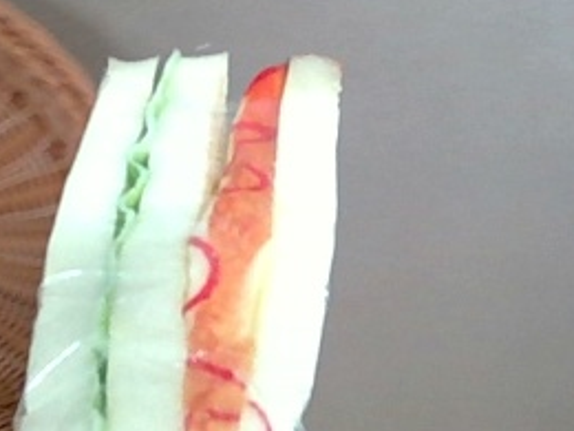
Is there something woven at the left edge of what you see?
Yes, there is.

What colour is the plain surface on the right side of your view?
Grey

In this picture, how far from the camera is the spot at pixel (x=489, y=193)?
approximately 472mm

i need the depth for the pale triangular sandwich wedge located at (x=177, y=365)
approximately 131mm

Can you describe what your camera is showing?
A sandwich with white bread, a leafy green layer and an orange filling, seemingly in clear wrap, is in front of a grey surface, with part of a brown woven basket on the left.

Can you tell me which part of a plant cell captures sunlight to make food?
The chloroplast captures sunlight to make food for the plant.

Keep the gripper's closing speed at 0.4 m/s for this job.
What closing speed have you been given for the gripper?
The closing speed I've been given is 0.4 m/s.

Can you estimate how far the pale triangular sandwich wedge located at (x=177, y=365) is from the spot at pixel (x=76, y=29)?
approximately 361mm

